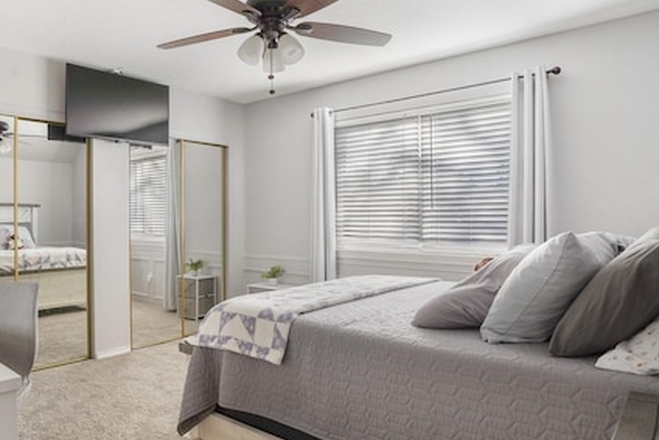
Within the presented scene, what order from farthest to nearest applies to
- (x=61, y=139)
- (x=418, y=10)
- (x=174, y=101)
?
(x=174, y=101) > (x=61, y=139) > (x=418, y=10)

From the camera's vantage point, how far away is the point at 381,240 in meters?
4.60

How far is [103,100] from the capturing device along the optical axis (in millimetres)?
4015

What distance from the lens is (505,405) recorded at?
4.89 ft

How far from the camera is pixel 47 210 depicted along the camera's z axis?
3767 millimetres

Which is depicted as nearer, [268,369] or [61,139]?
[268,369]

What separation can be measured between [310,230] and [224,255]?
1028mm

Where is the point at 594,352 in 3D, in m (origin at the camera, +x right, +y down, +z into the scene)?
(0.78, 0.40, 1.56)

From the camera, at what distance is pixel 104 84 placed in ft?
13.2

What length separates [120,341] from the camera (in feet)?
13.7

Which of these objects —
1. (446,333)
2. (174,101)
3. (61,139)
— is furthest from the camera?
(174,101)

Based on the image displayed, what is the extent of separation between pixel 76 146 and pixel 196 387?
276 cm

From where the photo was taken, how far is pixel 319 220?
475 centimetres

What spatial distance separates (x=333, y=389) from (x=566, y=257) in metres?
0.92

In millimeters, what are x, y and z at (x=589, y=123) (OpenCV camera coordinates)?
(1757, -650, 3659)

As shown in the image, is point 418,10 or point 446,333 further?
point 418,10

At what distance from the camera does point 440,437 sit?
5.17 ft

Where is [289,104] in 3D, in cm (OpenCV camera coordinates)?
(-44, -121, 519)

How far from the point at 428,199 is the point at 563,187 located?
102 centimetres

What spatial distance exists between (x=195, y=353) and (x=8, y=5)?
7.96 ft

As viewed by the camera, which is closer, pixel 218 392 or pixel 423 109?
pixel 218 392

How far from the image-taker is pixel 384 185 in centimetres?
458

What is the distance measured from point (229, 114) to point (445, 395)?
14.4 ft
